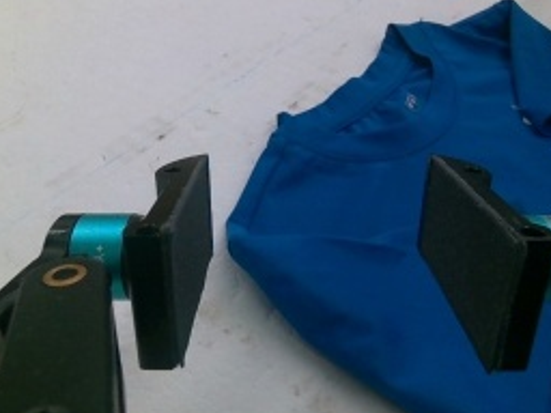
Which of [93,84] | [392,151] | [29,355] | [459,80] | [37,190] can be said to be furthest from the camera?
[459,80]

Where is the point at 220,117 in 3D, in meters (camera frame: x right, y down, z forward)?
(-0.029, -0.048, 0.249)

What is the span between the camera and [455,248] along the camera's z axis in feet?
0.314

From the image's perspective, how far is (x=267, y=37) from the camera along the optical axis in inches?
12.06

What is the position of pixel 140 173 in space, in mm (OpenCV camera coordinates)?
(-63, -16, 219)

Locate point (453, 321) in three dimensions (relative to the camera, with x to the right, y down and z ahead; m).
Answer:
(0.067, 0.043, 0.177)

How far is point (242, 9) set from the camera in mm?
328

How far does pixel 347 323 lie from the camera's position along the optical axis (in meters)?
0.161

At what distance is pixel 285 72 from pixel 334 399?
192 mm

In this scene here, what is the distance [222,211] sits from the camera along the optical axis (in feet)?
0.681

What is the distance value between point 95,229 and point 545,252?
7.5cm

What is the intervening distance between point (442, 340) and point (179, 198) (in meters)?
0.125

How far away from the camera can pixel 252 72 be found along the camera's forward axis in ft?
0.917

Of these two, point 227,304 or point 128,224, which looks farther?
point 227,304

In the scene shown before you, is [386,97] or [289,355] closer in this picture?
[289,355]

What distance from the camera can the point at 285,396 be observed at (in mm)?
159

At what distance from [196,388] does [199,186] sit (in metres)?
0.087

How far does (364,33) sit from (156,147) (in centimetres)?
17.7

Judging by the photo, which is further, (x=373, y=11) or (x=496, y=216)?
(x=373, y=11)

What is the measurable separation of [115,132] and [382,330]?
6.30 inches

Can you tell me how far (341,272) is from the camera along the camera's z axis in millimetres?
175

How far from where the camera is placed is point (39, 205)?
20.2 centimetres

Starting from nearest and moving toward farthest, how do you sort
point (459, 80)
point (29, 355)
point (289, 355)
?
1. point (29, 355)
2. point (289, 355)
3. point (459, 80)
